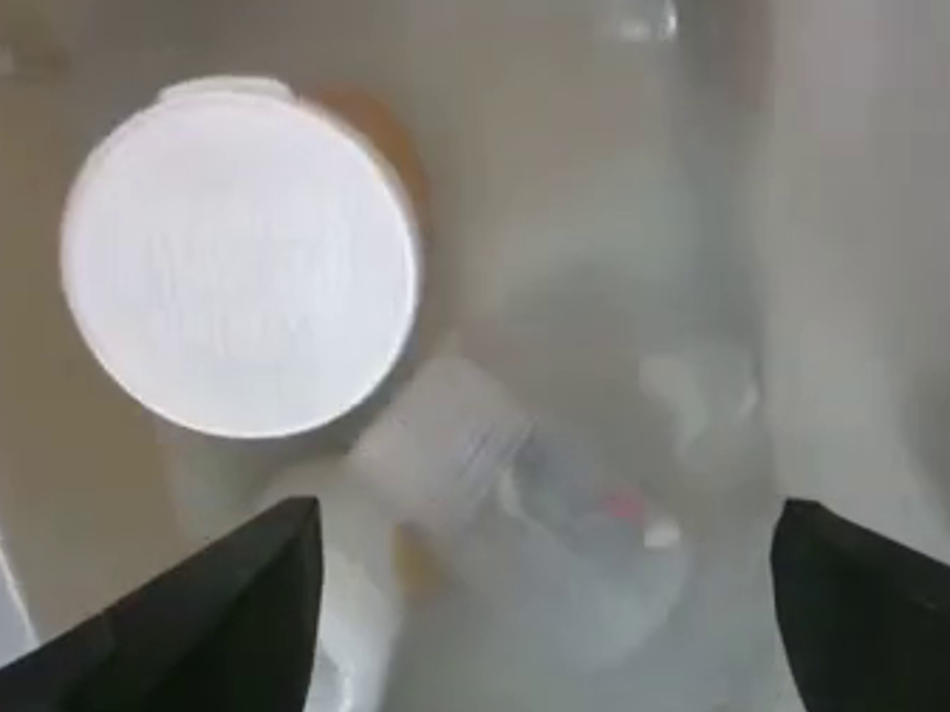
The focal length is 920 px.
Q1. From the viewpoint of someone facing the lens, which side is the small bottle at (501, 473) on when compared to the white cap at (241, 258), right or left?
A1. Left.

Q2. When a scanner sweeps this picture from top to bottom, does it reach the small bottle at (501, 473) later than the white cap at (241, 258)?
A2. Yes.

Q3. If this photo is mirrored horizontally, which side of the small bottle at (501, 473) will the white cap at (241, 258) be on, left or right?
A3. Right.

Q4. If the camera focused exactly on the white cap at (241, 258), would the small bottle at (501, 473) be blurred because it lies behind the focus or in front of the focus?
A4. Behind the focus.

